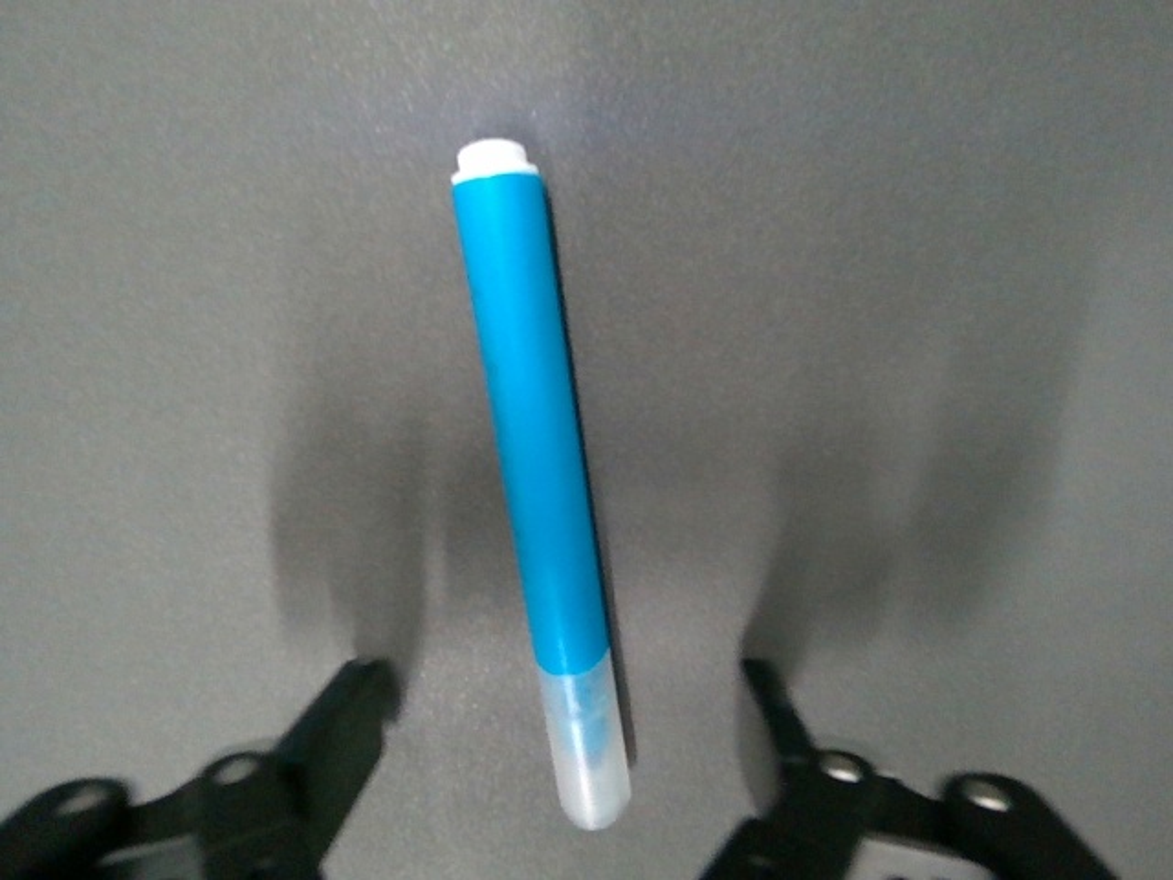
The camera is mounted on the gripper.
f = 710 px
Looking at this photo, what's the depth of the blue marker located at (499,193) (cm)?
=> roughly 11cm
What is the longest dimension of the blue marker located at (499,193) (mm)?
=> roughly 133mm
